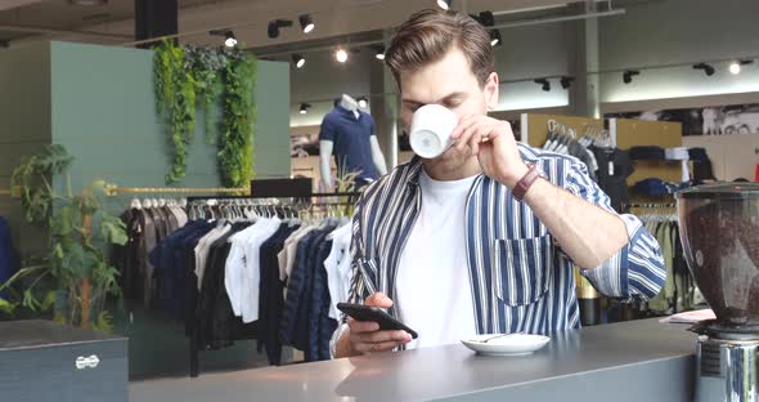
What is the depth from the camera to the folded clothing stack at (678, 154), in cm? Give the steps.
Edges: (664, 154), (688, 153)
Actual size parallel to the image plane ≈ 20.0 cm
Size in the image = √((688 - 664)² + (154 - 153)²) = 24 px
Focal length ≈ 1110 px
Distance = focal length · actual size / size in the image = 1110 · 20.0 / 24 = 925.0 cm
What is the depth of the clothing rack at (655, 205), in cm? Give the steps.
Edges: (630, 204), (675, 204)
Actual size parallel to the image plane ≈ 36.5 cm
Size in the image = 675 - 630 = 45 px
Distance = focal length · actual size / size in the image = 1110 · 36.5 / 45 = 900.3 cm
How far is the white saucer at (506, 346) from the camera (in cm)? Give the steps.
Edges: (461, 341), (549, 341)
Actual size parallel to the image plane ≈ 15.1 cm
Size in the image = 549 - 461 = 88 px
Distance = focal length · actual size / size in the image = 1110 · 15.1 / 88 = 190.5 cm
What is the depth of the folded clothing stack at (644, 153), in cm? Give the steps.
Edges: (628, 153), (665, 153)
Actual size parallel to the image plane ≈ 30.4 cm
Size in the image = 665 - 628 = 37 px
Distance = focal length · actual size / size in the image = 1110 · 30.4 / 37 = 912.0 cm
